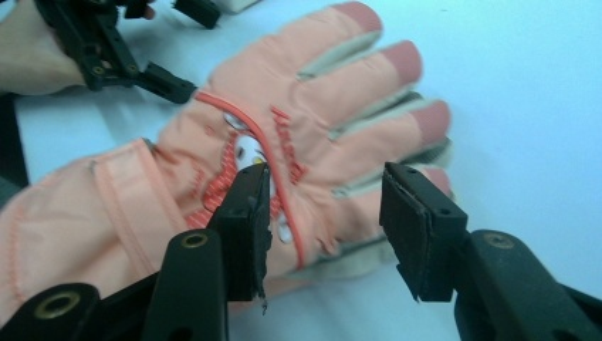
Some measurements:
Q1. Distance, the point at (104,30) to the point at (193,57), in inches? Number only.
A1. 3.1

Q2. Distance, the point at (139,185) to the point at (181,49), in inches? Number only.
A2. 8.7

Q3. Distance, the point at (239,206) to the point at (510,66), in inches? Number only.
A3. 10.2

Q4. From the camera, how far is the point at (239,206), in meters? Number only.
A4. 0.076

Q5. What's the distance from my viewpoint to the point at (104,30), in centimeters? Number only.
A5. 21.9

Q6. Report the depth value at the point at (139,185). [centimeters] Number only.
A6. 11.9

